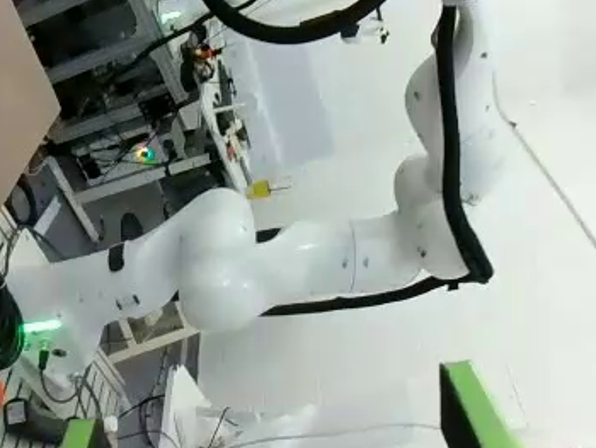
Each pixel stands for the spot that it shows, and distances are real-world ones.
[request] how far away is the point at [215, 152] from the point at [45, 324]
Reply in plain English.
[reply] Straight-line distance, the point at [45, 324] to the point at [215, 152]: 5.5 feet.
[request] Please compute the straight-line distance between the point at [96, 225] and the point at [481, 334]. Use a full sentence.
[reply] The Euclidean distance from the point at [96, 225] to the point at [481, 334] measures 5.9 feet.
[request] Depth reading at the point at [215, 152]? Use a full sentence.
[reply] From the lens, the point at [215, 152] is about 8.0 feet away.
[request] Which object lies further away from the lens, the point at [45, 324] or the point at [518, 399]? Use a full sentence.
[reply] Of the point at [45, 324] and the point at [518, 399], the one farther from the camera is the point at [518, 399].
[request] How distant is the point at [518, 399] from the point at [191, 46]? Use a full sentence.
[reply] The actual distance between the point at [191, 46] and the point at [518, 399] is close to 6.4 feet.
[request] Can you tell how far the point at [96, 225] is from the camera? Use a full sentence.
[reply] The camera is separated from the point at [96, 225] by 8.8 feet.
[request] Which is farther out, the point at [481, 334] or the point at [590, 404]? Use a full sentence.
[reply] Between the point at [481, 334] and the point at [590, 404], the more distant from the lens is the point at [481, 334].
